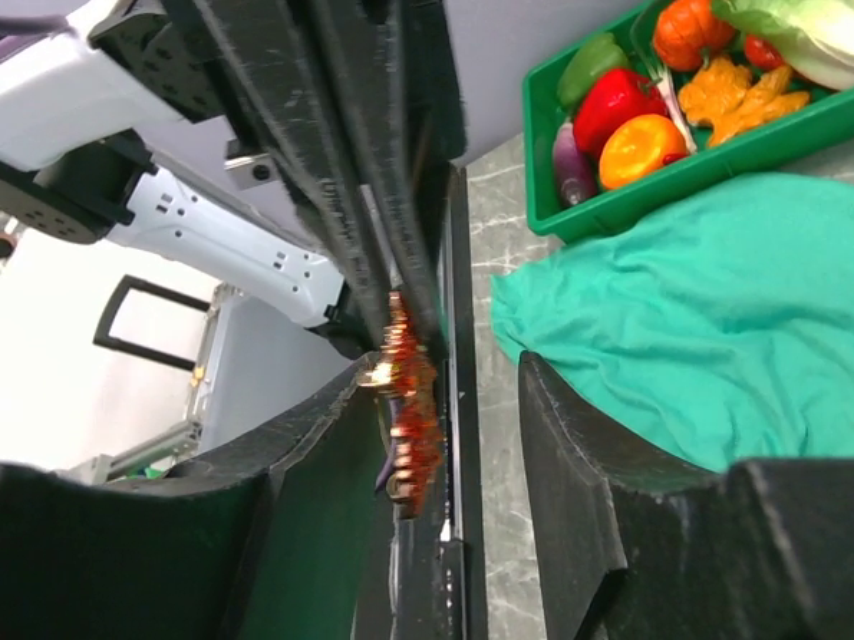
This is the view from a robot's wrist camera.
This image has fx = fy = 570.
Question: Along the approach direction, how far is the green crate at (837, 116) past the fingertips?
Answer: 299 millimetres

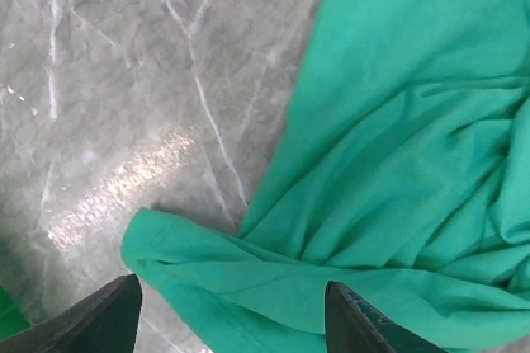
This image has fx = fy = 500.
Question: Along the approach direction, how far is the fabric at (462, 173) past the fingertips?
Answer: 92 millimetres

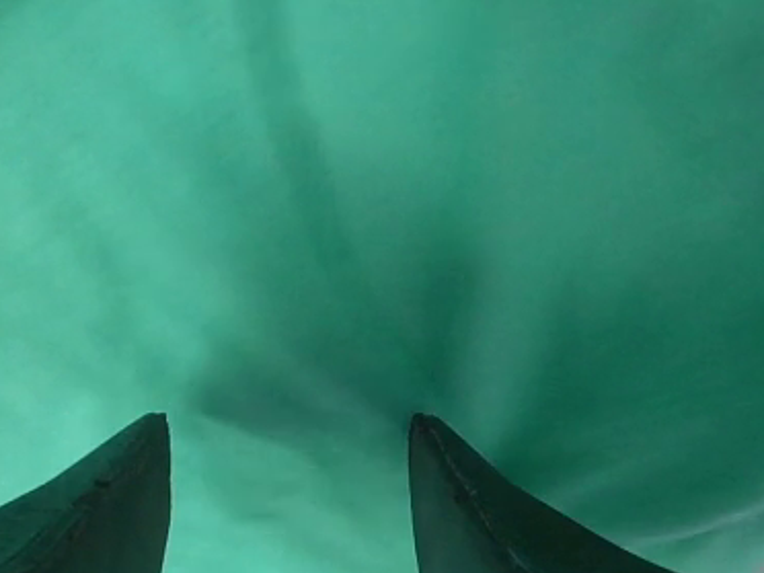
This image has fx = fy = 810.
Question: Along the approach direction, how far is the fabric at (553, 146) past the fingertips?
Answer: 15 millimetres

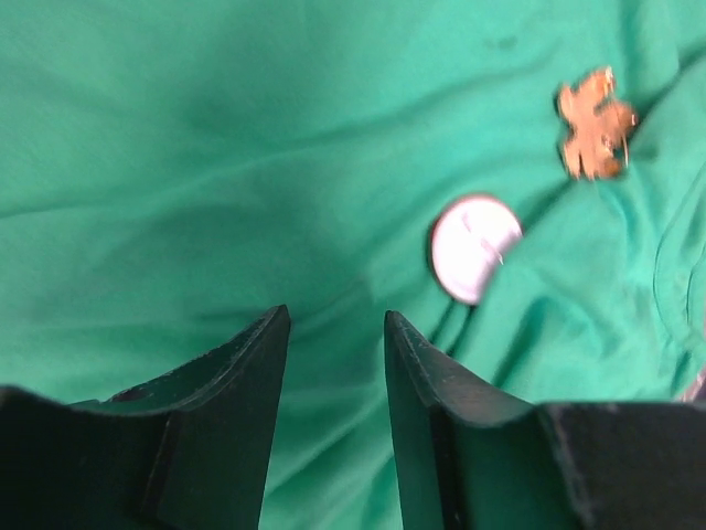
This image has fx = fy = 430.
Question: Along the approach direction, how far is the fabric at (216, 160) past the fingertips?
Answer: 26 millimetres

